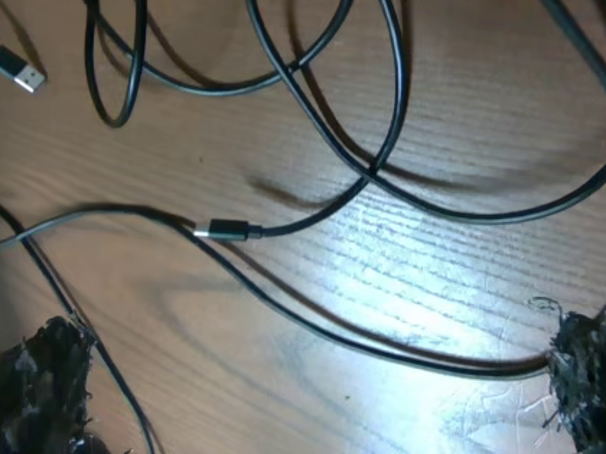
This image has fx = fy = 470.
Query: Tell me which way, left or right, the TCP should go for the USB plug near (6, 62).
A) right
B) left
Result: B) left
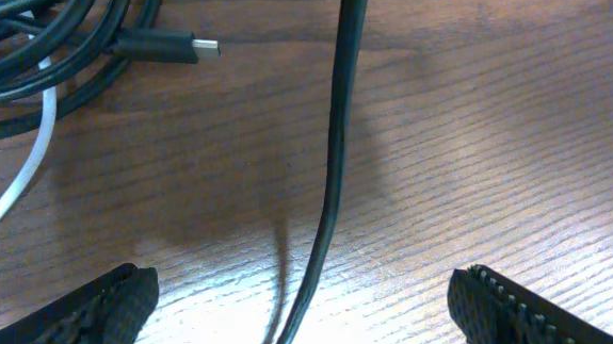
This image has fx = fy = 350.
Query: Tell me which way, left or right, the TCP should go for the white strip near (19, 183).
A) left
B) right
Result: A) left
